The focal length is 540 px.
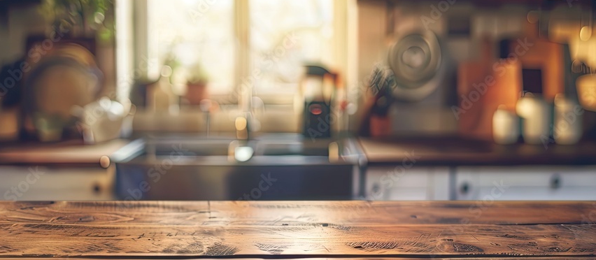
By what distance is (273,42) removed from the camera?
2.77 m

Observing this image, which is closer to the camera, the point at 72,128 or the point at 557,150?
the point at 557,150

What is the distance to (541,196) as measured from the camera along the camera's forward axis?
1.99m

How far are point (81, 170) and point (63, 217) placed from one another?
3.09 feet

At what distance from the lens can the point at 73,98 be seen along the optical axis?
8.23 ft

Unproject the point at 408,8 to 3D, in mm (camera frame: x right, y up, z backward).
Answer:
(536, 590, -2603)

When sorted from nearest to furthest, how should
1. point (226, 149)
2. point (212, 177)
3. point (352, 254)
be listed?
point (352, 254)
point (212, 177)
point (226, 149)

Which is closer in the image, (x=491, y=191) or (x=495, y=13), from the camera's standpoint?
(x=491, y=191)

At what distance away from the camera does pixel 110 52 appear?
2.58m

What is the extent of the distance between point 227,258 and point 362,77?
191cm

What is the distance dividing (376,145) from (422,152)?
26 cm

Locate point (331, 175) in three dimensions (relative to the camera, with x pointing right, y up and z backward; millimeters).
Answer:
(121, -166, -1953)

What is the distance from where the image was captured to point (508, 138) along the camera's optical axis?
7.57 ft

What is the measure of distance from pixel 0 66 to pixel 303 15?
1505 millimetres

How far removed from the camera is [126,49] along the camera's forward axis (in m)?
2.67

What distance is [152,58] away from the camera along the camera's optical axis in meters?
2.75

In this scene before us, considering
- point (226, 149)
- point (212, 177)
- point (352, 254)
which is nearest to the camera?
point (352, 254)

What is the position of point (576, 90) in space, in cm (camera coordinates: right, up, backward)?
(131, 19, -252)

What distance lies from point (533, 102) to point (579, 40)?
592 mm

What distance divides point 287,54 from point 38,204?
1.75 metres

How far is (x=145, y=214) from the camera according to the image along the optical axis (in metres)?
1.10

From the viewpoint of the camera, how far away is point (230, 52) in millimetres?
2780

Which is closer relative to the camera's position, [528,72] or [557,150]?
[557,150]
